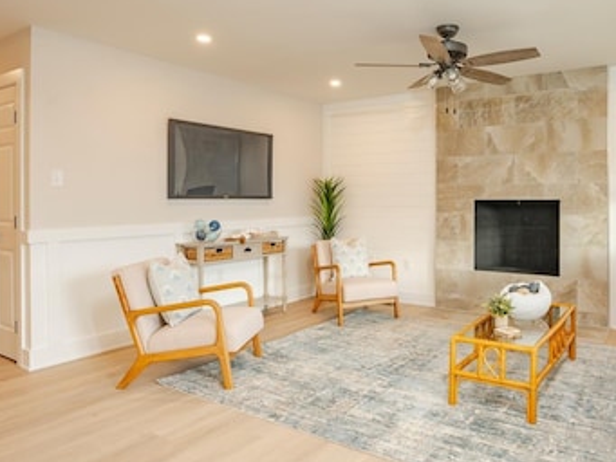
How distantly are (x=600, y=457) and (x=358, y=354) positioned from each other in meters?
1.99

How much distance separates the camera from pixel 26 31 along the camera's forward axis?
3.93 m

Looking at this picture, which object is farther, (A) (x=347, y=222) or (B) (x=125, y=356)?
(A) (x=347, y=222)

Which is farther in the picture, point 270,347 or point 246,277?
point 246,277

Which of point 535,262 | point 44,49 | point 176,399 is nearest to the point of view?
point 176,399

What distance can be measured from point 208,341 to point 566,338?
8.37 feet

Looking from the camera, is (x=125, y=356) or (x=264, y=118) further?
(x=264, y=118)

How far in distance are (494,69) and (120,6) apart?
3.27 metres

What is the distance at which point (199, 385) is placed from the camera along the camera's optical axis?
3488mm

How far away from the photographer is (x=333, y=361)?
379 centimetres

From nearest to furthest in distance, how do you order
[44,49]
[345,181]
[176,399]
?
[176,399]
[44,49]
[345,181]

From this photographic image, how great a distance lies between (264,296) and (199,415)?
2.56 m

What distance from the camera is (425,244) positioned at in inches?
222

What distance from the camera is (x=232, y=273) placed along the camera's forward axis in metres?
5.38

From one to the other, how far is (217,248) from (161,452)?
7.75 feet

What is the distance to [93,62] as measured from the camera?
4.24m

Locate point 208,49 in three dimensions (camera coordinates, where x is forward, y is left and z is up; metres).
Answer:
(4.28, 0.81, 1.56)

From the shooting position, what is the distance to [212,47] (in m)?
4.22

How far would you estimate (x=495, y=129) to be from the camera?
494 centimetres

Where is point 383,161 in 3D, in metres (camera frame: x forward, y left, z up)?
(5.89, -0.96, 0.86)

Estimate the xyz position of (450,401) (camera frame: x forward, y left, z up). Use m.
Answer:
(2.89, -0.87, -1.02)

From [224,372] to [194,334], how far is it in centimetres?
33

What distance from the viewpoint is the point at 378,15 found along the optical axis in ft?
10.6
